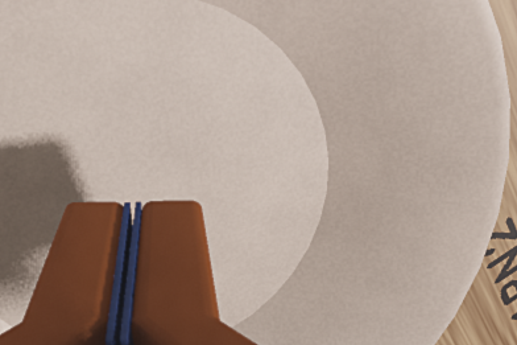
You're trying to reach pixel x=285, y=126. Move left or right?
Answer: right
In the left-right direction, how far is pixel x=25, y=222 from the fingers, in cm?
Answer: left: 2.5
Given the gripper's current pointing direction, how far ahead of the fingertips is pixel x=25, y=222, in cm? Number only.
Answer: 1.7
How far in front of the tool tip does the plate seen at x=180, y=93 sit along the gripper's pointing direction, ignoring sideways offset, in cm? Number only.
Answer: 3.1
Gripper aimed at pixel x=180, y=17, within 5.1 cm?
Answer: Yes
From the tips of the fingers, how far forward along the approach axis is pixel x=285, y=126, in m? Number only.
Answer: 0.032
